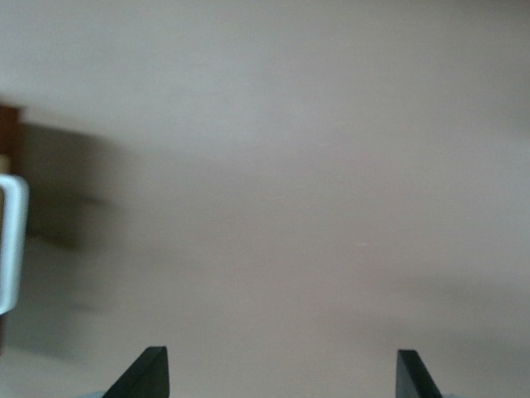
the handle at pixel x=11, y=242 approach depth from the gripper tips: 278 mm
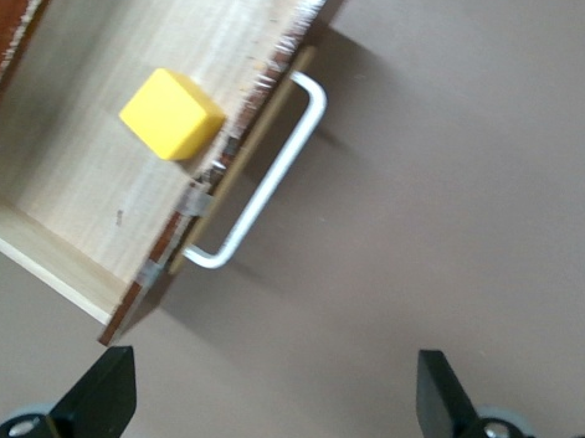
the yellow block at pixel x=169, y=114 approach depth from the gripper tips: 194 mm
